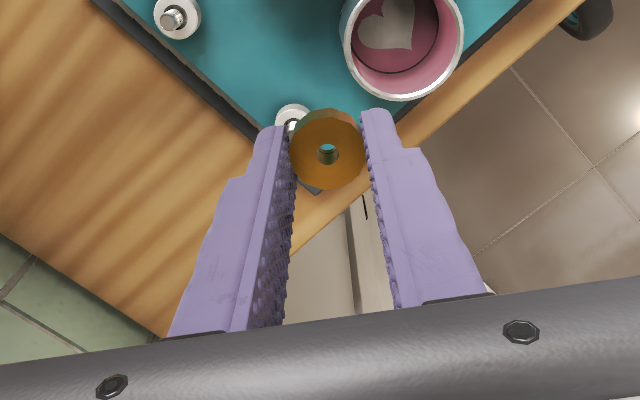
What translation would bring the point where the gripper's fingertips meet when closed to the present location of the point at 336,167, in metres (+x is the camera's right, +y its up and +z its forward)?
(0.003, -0.009, -0.008)

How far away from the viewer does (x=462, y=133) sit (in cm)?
122.4

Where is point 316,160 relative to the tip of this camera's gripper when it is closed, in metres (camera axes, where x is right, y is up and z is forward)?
(-0.004, -0.007, -0.009)

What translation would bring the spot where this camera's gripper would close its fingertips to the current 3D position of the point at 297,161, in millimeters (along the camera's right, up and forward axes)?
(-12, -7, -9)

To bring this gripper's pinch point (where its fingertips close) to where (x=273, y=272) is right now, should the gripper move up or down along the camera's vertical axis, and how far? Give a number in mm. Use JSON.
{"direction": "down", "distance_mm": 40}

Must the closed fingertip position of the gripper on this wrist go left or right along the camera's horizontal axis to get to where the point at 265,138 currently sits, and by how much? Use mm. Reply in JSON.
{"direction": "left", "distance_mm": 23}

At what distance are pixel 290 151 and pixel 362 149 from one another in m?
0.027

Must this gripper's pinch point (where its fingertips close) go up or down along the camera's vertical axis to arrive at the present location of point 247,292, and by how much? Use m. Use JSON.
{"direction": "down", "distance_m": 0.041}

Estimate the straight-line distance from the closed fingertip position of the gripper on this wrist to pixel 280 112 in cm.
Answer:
6.4

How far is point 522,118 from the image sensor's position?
1.209 meters

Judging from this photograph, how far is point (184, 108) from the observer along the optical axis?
0.303 meters

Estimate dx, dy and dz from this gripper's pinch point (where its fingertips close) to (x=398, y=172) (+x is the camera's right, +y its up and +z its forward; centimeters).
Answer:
(1.9, -1.4, -6.3)

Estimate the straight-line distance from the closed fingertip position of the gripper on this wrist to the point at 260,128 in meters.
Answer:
0.087

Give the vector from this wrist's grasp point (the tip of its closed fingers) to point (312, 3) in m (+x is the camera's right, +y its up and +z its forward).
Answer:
(-0.007, 0.071, 0.038)

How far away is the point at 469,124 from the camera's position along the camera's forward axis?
1.214 m

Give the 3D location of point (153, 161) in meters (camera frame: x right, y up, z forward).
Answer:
(-0.102, 0.024, 0.319)

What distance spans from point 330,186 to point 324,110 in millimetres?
29

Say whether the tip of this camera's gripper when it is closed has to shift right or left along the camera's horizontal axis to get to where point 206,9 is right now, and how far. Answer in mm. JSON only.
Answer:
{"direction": "left", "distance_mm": 57}

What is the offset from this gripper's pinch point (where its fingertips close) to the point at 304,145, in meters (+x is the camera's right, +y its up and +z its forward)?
(-0.009, -0.001, -0.012)

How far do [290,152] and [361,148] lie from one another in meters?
0.027
